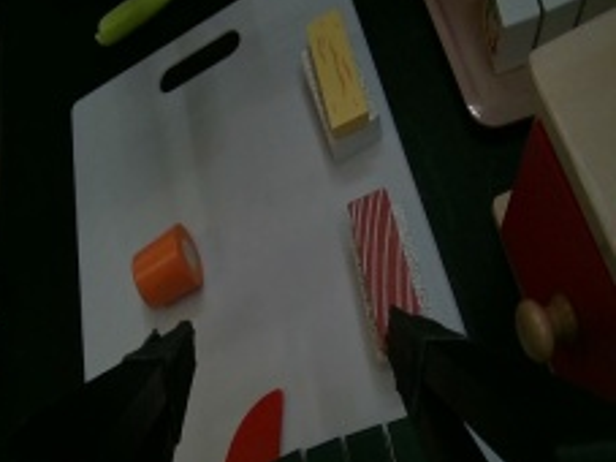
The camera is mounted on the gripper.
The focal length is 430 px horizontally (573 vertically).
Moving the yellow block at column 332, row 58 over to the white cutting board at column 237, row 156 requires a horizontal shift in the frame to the left.
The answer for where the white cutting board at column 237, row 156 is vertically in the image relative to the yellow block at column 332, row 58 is down.
